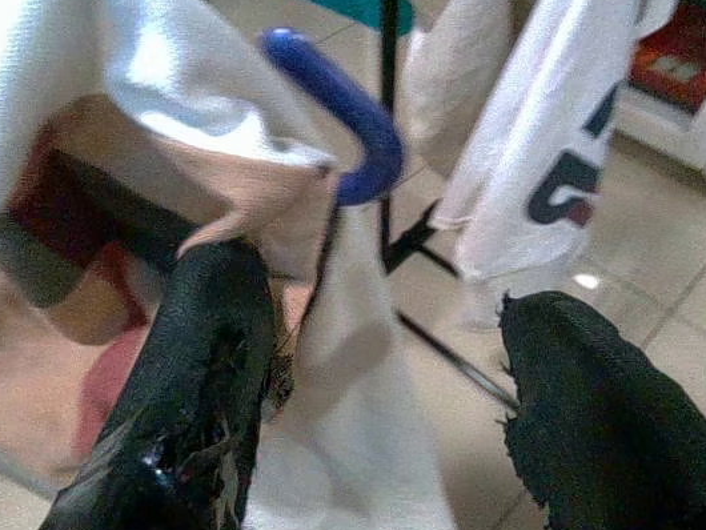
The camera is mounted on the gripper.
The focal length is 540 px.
<question>Which object lies further away from the lens, the spot at (572, 88) or the spot at (670, 129)? Answer in JSON.</question>
<answer>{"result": "spot at (670, 129)"}</answer>
<question>Tell me how far into the scene the spot at (629, 453) sits, measured from the camera. Measure in cm. Answer in JSON.</question>
<answer>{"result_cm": 6.4}</answer>
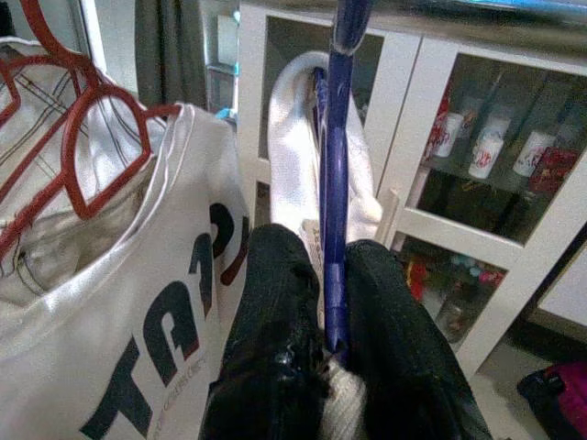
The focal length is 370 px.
<question>Which object lies further away from the lens, the spot at (190, 18) or the spot at (486, 181)? Answer in JSON.</question>
<answer>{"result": "spot at (190, 18)"}</answer>
<question>Tell me how far into the scene the spot at (331, 150) sits, measured from the camera. Measure in cm. Answer in JSON.</question>
<answer>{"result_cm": 10.1}</answer>
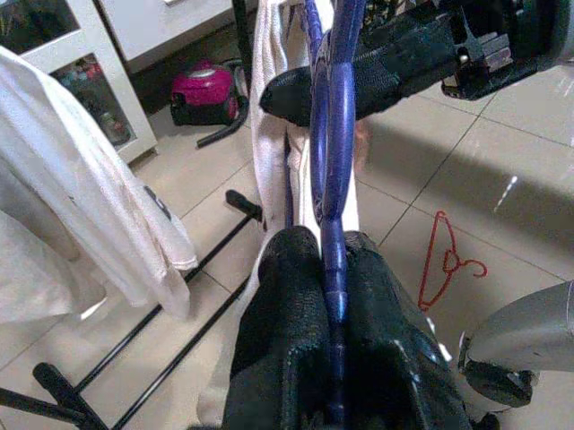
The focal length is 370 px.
<question>Which object lies further away from the lens, the spot at (285, 306) or the spot at (144, 244)? Answer in JSON.</question>
<answer>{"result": "spot at (144, 244)"}</answer>
<question>Tell me how far into the scene the spot at (195, 327) sits, measured from the camera. Measure in cm. Answer in JSON.</question>
<answer>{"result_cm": 93.0}</answer>
